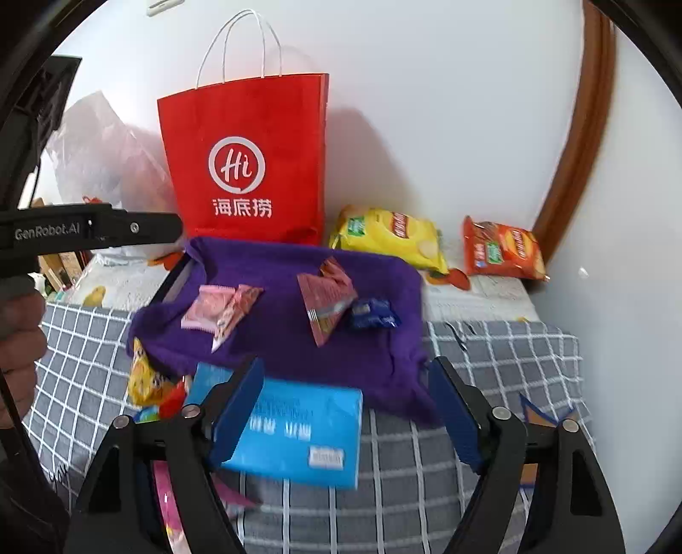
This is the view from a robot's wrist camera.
### So how far is the red paper bag at (247,158) from the blue box at (294,431)?
A: 52.2 centimetres
B: 30.8 centimetres
C: 149.4 centimetres
D: 88.3 centimetres
B

### So how far is the point at (373,287) from the pale pink peach packet at (203,308)?
A: 22.5 centimetres
B: 12.4 centimetres
A

### So how far is the grey checked cloth at (490,362) from the small blue packet at (373,313)?
A: 10.5 centimetres
B: 16.9 centimetres
B

### So how far is the point at (382,208) from the slim pink bar at (237,311)?
A: 31.9 centimetres
B: 4.0 centimetres
C: 8.1 centimetres
D: 16.0 centimetres
A

### So how far is the purple towel at (277,341) from the crumpled pink bag at (328,298)?
A: 21.2 centimetres
B: 7.9 centimetres
C: 12.9 centimetres
B

